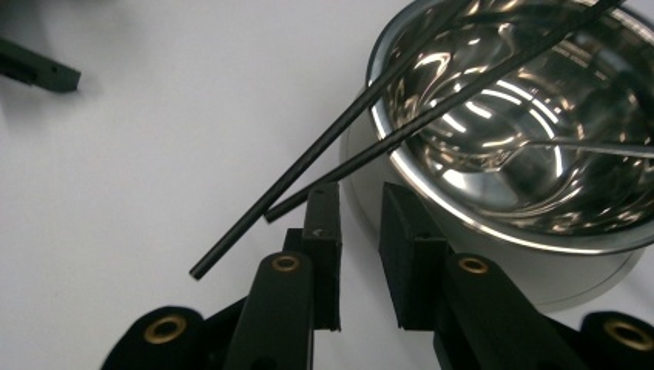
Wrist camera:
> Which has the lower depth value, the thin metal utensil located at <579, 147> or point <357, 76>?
thin metal utensil located at <579, 147>
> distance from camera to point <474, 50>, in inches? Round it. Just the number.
7
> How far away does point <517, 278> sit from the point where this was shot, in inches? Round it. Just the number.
6
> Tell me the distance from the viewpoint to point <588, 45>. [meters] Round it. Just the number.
0.16
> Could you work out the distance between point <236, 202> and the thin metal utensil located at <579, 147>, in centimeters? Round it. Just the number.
17
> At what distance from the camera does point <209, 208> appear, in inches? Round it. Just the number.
7
